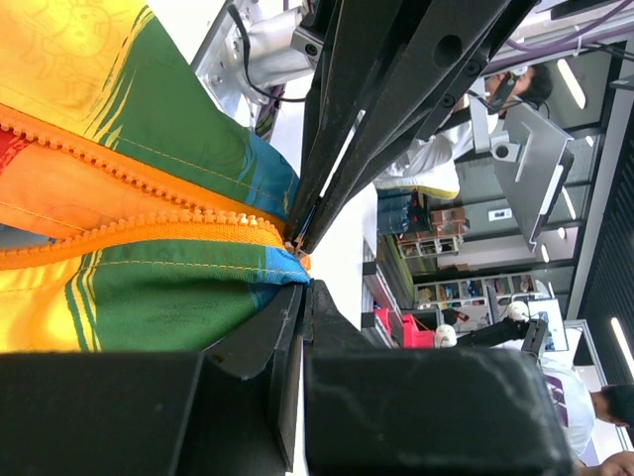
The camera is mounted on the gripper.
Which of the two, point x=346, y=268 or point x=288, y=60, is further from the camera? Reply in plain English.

Seen from the camera, of point x=346, y=268 and point x=288, y=60 the further one is point x=346, y=268.

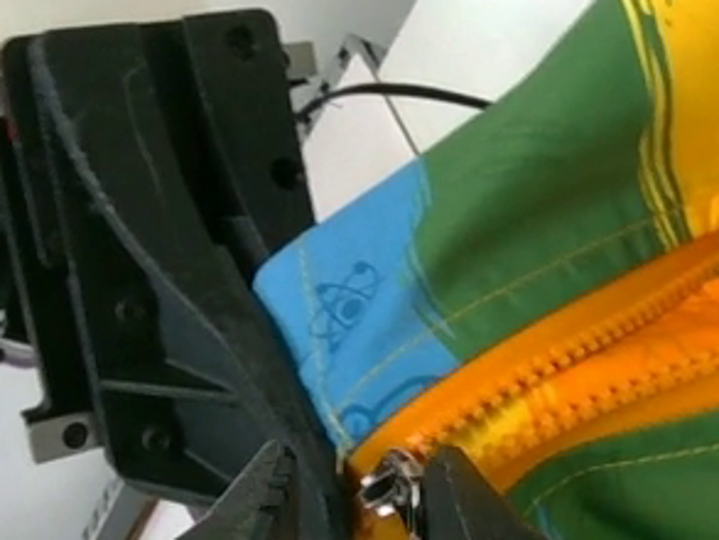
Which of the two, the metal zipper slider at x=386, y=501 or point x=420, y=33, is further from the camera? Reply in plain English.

Seen from the camera, of the metal zipper slider at x=386, y=501 and point x=420, y=33 the further one is point x=420, y=33.

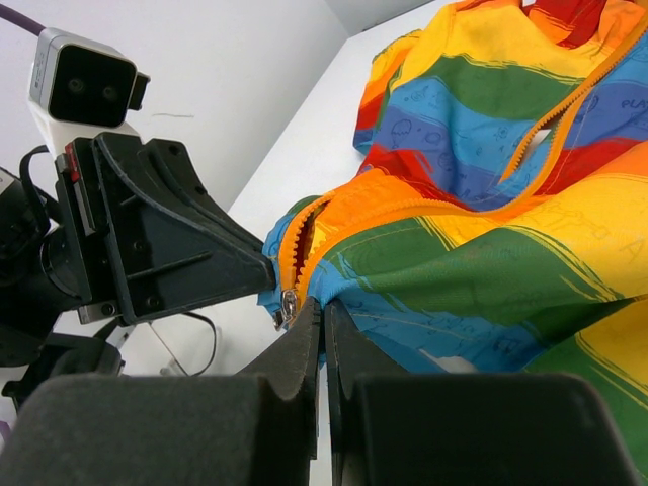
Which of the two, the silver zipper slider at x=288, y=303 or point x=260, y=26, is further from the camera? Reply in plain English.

Seen from the camera, of the silver zipper slider at x=288, y=303 and point x=260, y=26 the further one is point x=260, y=26.

